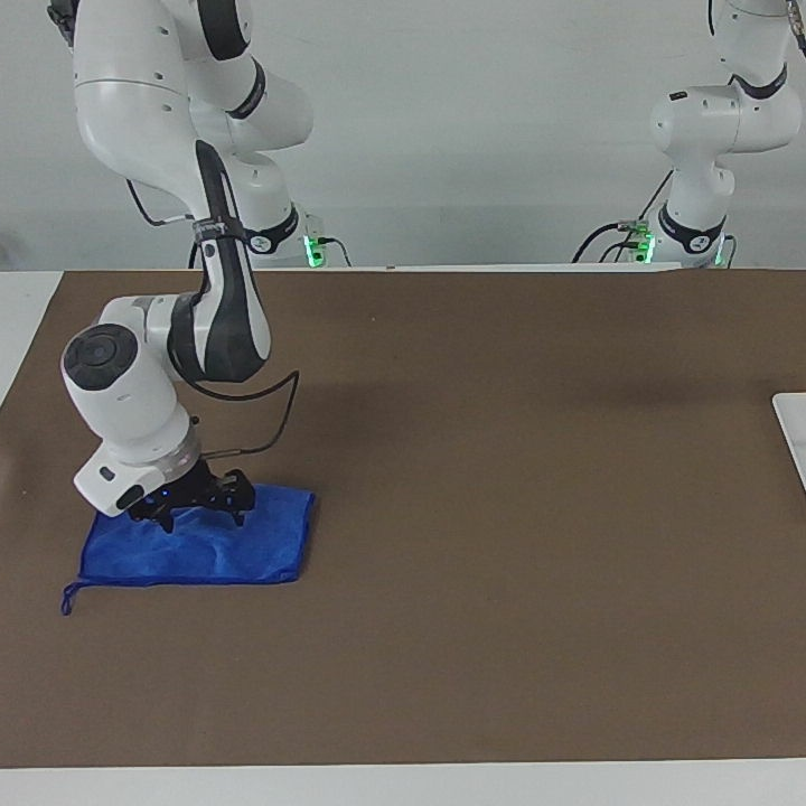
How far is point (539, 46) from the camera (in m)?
1.54
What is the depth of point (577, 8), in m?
1.48
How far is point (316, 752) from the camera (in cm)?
78.6
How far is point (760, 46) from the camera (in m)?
1.01
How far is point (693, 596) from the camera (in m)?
0.90
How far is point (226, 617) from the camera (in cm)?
87.5
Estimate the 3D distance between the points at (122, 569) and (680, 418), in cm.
82.0
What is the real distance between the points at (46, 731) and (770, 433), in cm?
103.1
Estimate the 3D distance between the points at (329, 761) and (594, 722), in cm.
30.9
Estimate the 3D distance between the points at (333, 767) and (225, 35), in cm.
84.5
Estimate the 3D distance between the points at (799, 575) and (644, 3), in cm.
122.9
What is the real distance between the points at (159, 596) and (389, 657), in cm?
31.0
